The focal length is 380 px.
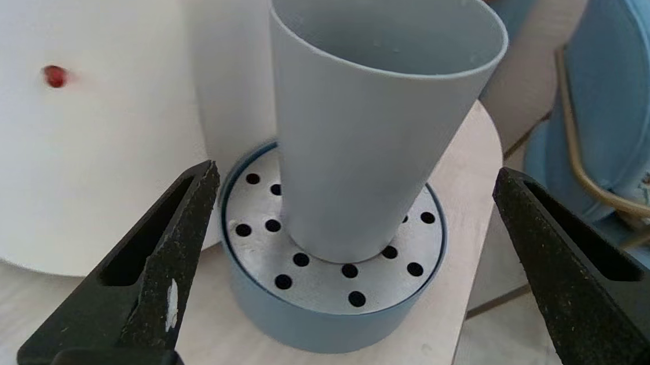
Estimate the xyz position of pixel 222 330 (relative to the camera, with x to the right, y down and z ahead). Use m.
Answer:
(-0.056, 0.080, 0.202)

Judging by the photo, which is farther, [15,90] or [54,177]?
[54,177]

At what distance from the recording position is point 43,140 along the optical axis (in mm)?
128

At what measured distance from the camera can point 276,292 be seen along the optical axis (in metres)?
0.169

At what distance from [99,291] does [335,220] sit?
0.306ft

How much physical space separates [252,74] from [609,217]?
2.428ft

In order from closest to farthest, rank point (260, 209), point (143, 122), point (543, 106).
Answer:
point (143, 122) < point (260, 209) < point (543, 106)

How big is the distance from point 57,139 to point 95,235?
0.058 m

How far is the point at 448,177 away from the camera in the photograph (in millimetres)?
302

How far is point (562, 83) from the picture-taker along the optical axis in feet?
2.619

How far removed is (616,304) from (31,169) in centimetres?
17.8

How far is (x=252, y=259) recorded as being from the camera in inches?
7.02

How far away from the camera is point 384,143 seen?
11.6 centimetres

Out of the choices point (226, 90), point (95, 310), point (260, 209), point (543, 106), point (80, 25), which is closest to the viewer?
point (95, 310)

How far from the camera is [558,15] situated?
1040 millimetres

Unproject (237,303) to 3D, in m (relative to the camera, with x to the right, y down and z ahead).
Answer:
(-0.049, 0.068, 0.211)

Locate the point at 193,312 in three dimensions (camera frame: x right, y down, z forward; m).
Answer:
(-0.073, 0.072, 0.206)

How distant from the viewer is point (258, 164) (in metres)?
0.218

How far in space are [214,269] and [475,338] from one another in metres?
0.947

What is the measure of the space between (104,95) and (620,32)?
0.700 metres

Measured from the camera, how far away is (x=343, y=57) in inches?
6.40

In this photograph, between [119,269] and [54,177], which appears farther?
[54,177]

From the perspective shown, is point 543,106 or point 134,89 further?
point 543,106
